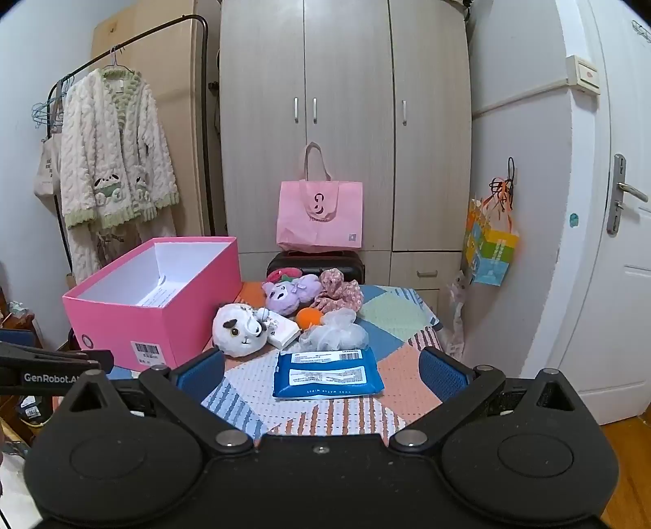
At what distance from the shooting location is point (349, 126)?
1.052 meters

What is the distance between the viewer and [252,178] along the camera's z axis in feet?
3.718

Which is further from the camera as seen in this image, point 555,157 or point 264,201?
point 264,201

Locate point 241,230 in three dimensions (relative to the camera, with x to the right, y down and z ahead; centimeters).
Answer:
(-32.4, -21.8, 121.9)

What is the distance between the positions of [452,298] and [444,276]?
128 mm

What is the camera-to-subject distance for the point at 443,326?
1.307 meters

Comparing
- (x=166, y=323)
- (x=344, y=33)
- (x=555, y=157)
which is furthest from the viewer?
(x=344, y=33)

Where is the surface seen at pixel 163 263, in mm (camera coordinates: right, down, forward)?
(-336, -40, 589)

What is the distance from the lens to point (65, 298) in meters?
0.317

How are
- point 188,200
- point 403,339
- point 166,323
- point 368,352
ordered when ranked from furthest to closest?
point 188,200 → point 403,339 → point 368,352 → point 166,323

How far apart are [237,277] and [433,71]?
1.105 meters

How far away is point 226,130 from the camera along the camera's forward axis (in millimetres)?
1054

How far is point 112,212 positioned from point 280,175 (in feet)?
2.168

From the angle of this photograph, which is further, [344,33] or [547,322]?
[344,33]

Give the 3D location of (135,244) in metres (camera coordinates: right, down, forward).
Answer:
(-0.927, -0.190, 1.312)

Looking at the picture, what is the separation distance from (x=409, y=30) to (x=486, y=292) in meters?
1.104

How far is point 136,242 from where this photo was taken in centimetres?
130.7

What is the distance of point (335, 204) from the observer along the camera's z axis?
3.530 ft

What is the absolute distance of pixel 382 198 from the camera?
3.827ft

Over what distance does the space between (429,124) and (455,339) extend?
3.028ft

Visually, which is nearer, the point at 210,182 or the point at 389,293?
the point at 389,293

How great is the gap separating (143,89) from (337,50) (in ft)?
2.659

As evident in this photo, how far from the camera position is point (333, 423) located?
29.6cm
